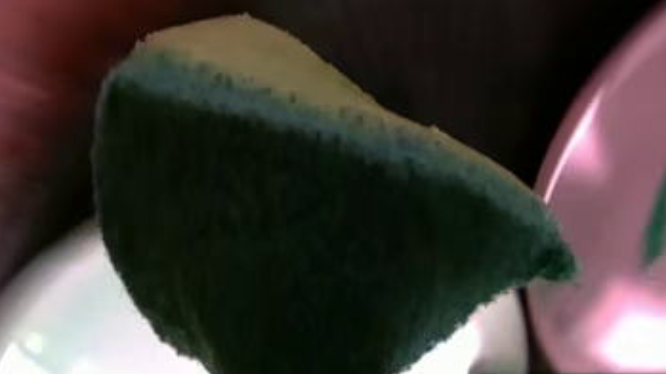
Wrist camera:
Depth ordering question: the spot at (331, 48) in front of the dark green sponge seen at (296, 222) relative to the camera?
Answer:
Nope
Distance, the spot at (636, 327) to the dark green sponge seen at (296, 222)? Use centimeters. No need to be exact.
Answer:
That's roughly 23 cm.
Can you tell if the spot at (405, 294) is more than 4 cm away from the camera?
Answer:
Yep
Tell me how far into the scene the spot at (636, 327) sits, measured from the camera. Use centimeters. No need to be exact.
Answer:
Maybe 26 cm.
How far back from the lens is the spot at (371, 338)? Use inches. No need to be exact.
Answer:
3 in, roughly.
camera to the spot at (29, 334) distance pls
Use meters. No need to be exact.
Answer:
0.17 m.
